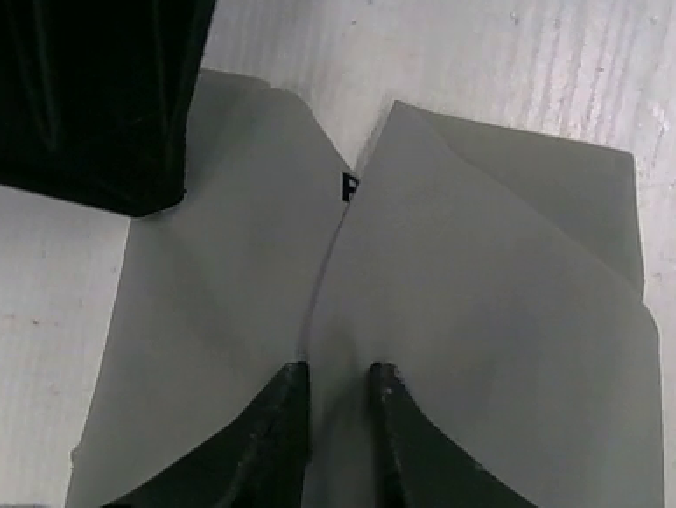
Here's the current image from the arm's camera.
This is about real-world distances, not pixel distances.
Point (620, 67) and point (645, 239) are 4.1 cm apart.
distance from the underwear located at (475, 291) to point (232, 214) is roughly 6.0 cm
The distance from point (475, 366) to point (233, 307) is 5.9 cm.
The camera is separated from the underwear located at (475, 291) by 16.0 cm.
The depth of point (645, 239) is 15.9 cm.
